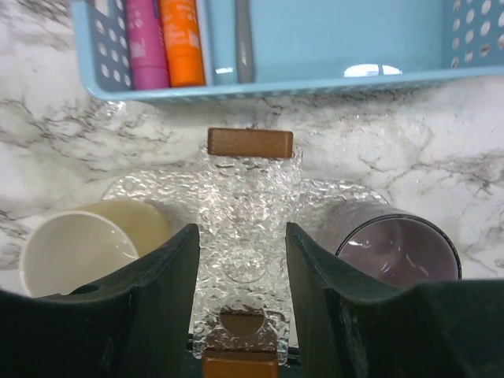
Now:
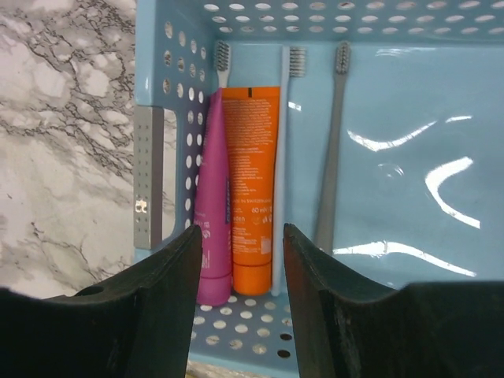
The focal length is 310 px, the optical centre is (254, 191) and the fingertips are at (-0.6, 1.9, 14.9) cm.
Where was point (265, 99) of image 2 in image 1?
out of view
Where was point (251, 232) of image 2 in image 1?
[179, 26]
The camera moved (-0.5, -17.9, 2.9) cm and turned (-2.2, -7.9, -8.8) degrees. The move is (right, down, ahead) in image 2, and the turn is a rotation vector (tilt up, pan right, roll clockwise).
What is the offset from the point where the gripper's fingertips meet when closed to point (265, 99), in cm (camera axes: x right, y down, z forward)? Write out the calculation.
Match in image 1: out of view, so can't triangulate
Depth by eye ≈ 22.1 cm
Right of the camera = (x - centre x) × depth / focal length = (265 - 254) × 22.1 / 310 = 0.8 cm
Down from the camera = (y - centre y) × depth / focal length = (99 - 191) × 22.1 / 310 = -6.6 cm
From the fingertips = (right, down, depth) - fingertips = (0.8, -6.6, 22.1) - (-0.6, 1.9, 14.9) = (1.4, -8.5, 7.2) cm
Would the fingertips close on that exact spot? no
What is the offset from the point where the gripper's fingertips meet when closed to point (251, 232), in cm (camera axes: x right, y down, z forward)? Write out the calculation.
Match in image 1: (179, 26)
Lens distortion: small
Without the rotation = (179, 26) rotated by (2.2, 7.9, 8.8) degrees = (249, 7)
Disparity in y = 7 - 232 = -225 px
Pixels from centre = 7 - 191 = -184 px
Depth = (focal length × move down - pixels from centre × move ahead) / disparity = (310 × (-17.9) - (-184) × 2.9) / (-225) = (-5549 - (-533.6)) / (-225) = -5015.4 / (-225) = 22.3 cm
Right of the camera = (x - centre x) × depth / focal length = (251 - 254) × 22.3 / 310 = -0.2 cm
Down from the camera = (y - centre y) × depth / focal length = (232 - 191) × 22.3 / 310 = 2.9 cm
From the fingertips = (right, down, depth) - fingertips = (-0.2, 2.9, 22.3) - (-0.6, 1.9, 14.9) = (0.4, 1.0, 7.4) cm
Would the fingertips close on that exact spot? no
